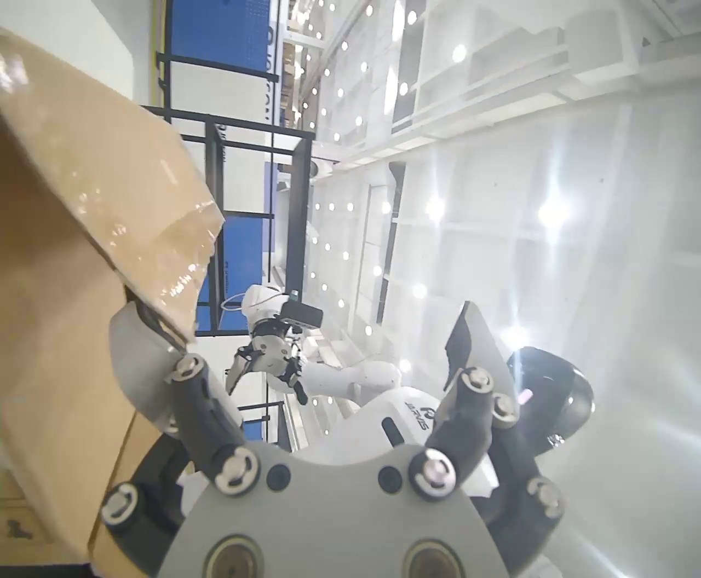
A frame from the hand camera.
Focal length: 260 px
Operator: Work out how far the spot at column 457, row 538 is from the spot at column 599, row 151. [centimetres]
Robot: Roughly 496 cm.
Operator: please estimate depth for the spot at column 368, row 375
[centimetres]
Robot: I'd estimate 69 cm.
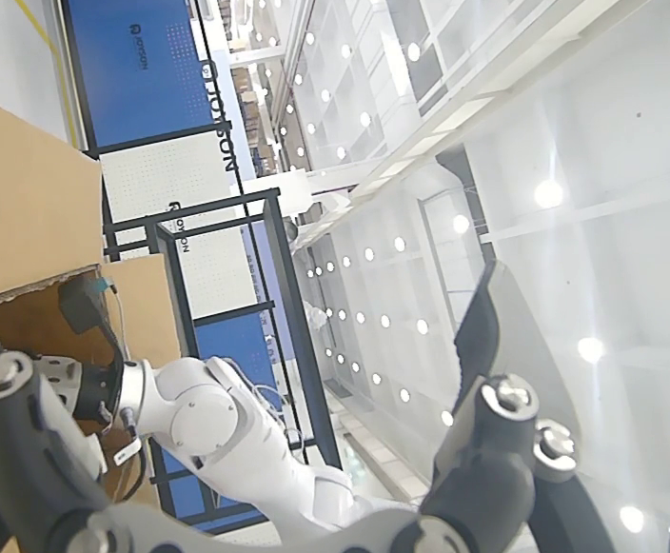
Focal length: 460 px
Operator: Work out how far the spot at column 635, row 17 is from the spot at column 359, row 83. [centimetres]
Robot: Roughly 287 cm.
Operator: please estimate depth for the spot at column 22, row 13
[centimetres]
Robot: I'd estimate 234 cm.
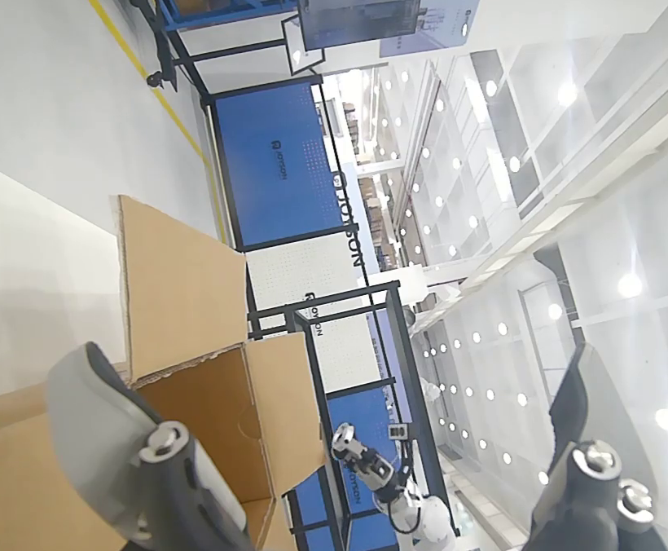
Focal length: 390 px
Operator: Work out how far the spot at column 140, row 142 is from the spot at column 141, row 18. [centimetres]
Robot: Roughly 101 cm.
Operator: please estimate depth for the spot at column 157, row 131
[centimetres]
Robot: I'd estimate 260 cm.
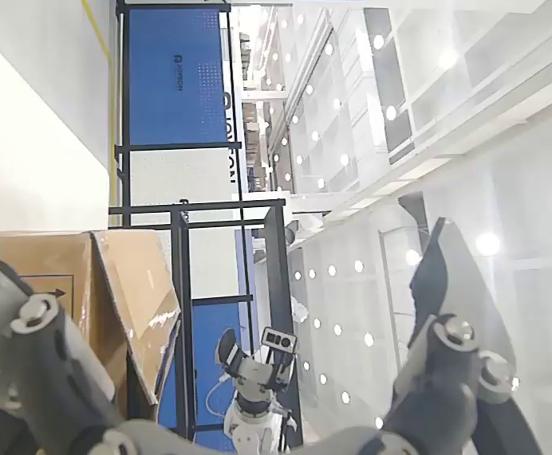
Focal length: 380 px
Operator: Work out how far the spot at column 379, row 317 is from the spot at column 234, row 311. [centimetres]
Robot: Roughly 352 cm.
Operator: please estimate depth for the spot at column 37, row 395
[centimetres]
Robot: I'd estimate 7 cm.
